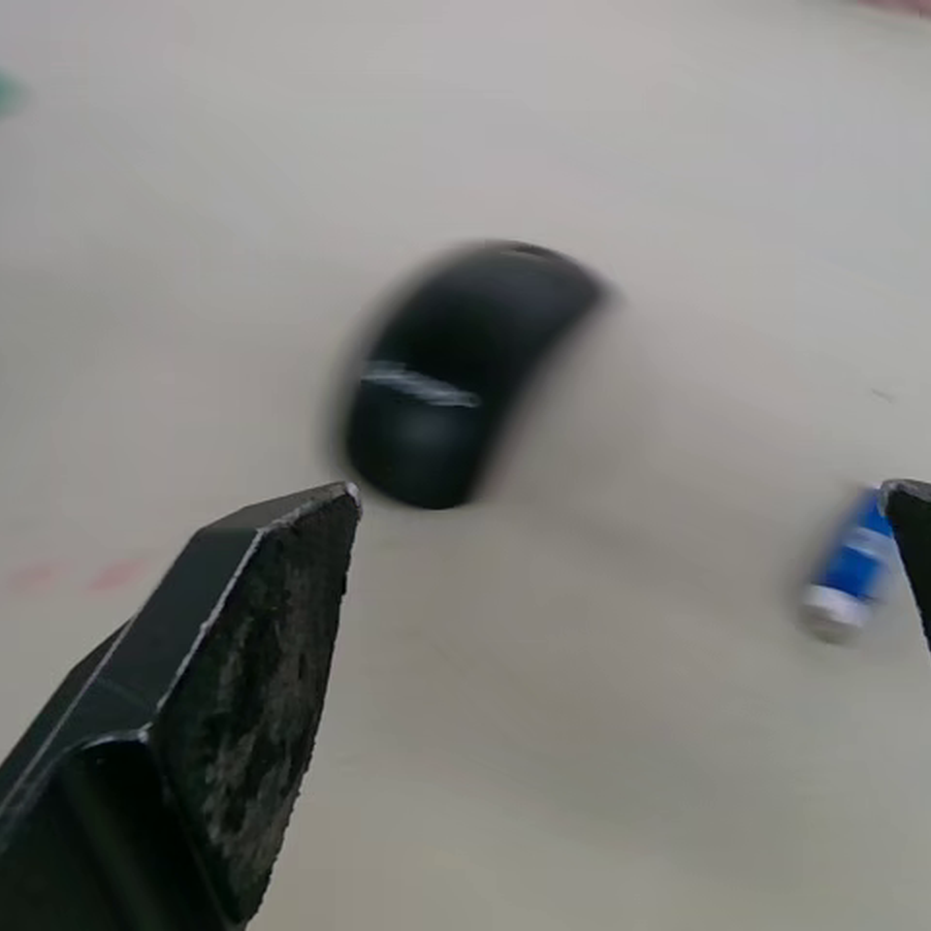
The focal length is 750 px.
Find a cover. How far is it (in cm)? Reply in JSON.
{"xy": [462, 371], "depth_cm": 21.9}
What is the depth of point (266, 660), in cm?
7.0
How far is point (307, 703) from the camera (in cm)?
7.9
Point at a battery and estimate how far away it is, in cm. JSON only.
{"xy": [850, 563], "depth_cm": 20.2}
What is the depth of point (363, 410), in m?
0.220
